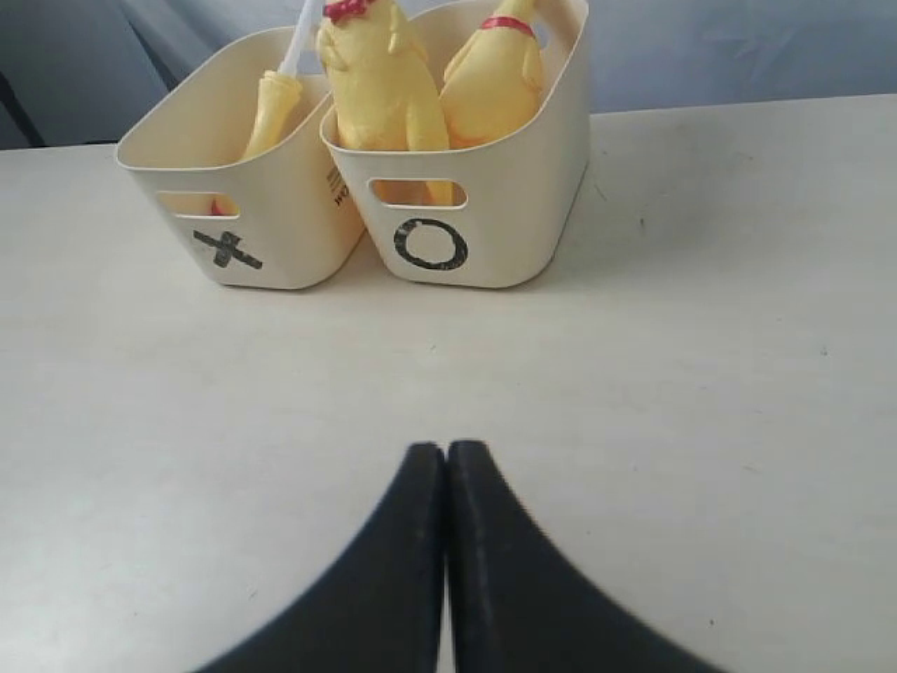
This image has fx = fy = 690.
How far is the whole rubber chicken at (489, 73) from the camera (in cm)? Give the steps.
Physical size: about 8.4 cm
Endpoints: (444, 79), (543, 66)
Size in the image = sqrt((543 - 444)^2 + (79 - 66)^2) = 100 px
Depth = focal length * physical size / size in the image = 690 * 8.4 / 100 = 58.0 cm
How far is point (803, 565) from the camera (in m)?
0.361
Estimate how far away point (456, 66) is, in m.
0.578
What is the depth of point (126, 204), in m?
0.813
